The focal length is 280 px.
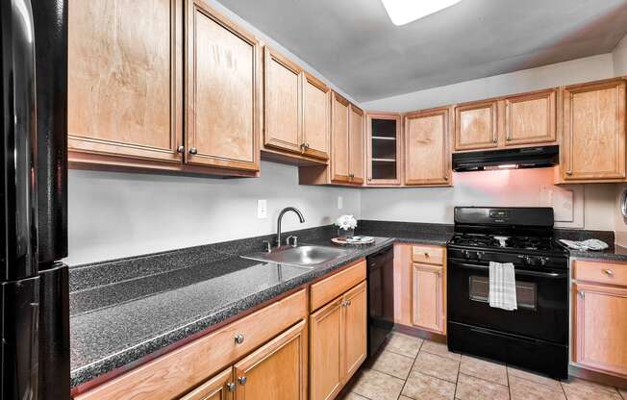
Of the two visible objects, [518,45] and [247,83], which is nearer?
[247,83]

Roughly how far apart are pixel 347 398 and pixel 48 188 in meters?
2.03

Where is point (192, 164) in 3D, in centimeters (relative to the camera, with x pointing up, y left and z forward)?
(15, 52, 120)

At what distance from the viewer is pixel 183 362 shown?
2.75 ft

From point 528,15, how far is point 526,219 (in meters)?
1.63

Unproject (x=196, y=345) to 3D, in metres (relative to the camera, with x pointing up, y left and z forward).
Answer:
(-0.46, 0.37, 0.87)

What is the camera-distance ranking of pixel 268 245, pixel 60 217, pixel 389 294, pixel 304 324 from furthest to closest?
pixel 389 294 > pixel 268 245 > pixel 304 324 > pixel 60 217

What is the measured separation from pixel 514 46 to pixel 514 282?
1.84 meters

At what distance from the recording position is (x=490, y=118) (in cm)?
247

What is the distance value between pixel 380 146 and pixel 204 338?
2508 millimetres

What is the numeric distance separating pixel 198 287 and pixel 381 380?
1.57 meters

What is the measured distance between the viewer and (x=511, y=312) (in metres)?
2.11

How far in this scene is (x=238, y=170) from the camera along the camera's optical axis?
145cm

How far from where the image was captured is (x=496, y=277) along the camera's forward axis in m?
2.12

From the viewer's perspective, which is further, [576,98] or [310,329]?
[576,98]

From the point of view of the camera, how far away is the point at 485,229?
2.68m

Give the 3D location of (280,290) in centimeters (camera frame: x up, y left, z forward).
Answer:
(-39, 14, 121)

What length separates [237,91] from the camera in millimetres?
1383

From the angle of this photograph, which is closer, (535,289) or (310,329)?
(310,329)

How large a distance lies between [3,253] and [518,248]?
263 cm

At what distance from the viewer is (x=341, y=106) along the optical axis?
7.94 feet

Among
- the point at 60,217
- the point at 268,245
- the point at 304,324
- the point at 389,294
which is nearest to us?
the point at 60,217

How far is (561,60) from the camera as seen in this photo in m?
2.43
